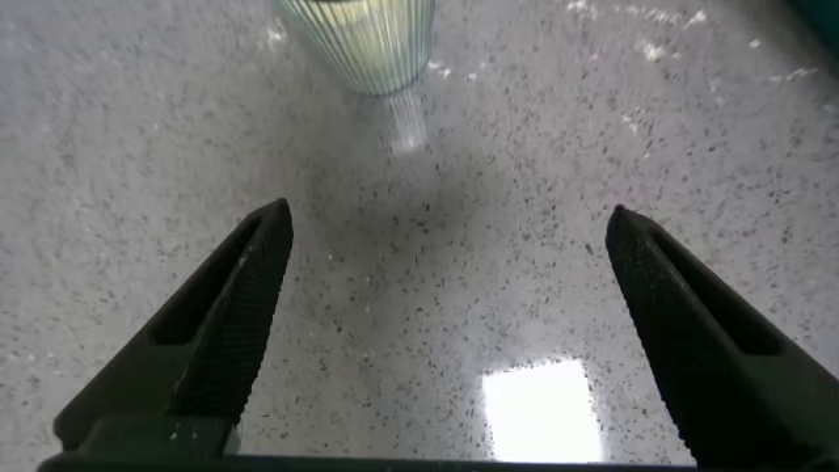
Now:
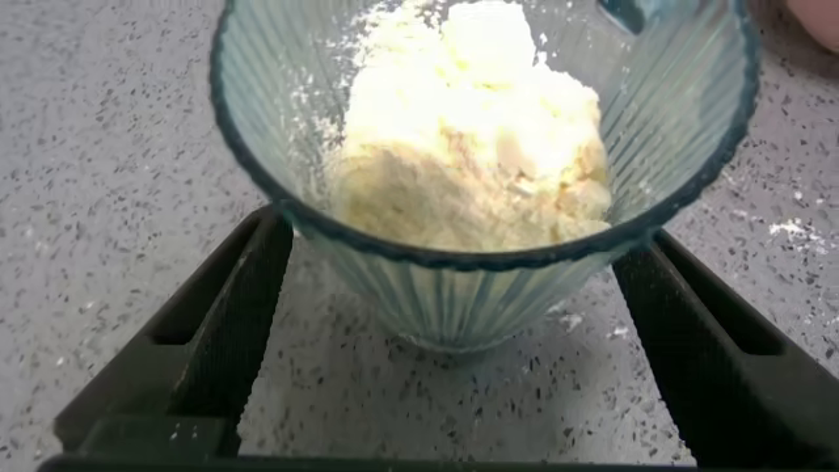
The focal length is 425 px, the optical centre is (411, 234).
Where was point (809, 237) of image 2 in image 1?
[591, 10]
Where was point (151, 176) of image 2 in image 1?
[172, 7]
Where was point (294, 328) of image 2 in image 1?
[287, 94]
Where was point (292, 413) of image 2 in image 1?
[294, 139]
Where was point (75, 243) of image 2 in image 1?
[137, 58]
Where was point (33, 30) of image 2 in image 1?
out of view
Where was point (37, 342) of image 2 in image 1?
[137, 119]
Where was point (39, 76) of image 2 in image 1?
out of view
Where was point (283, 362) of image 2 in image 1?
[284, 114]
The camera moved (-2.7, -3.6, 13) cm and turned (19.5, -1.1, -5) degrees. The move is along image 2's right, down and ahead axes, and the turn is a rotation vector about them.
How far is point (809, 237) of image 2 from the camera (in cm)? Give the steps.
In image 1: (591, 10)
Lens distortion: small
With the camera's turn undone = (591, 10) rotated by (-19.5, 1.1, 5) degrees = (593, 186)
Disparity in x = 593 - 809 = -216 px
Pixels from centre = 593 - 411 = 182 px
Depth = (focal length * move right - pixels from centre * move ahead) / disparity = (425 * (-2.7) - 182 * 13) / (-216) = (-1147.5 - 2366) / (-216) = -3513.5 / (-216) = 16.3 cm
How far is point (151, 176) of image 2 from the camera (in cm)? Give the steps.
In image 1: (172, 7)
Lens distortion: small
With the camera's turn undone = (172, 7) rotated by (-19.5, 1.1, 5) degrees = (221, 154)
Disparity in x = 221 - 151 = 70 px
Pixels from centre = 221 - 411 = -190 px
Depth = (focal length * move right - pixels from centre * move ahead) / disparity = (425 * (-2.7) - (-190) * 13) / 70 = (-1147.5 - (-2470)) / 70 = 1322.5 / 70 = 18.9 cm
